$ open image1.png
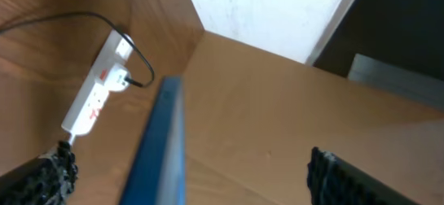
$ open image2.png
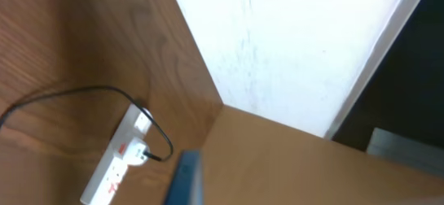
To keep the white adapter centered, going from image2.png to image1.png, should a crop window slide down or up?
up
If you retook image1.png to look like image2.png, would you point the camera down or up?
up
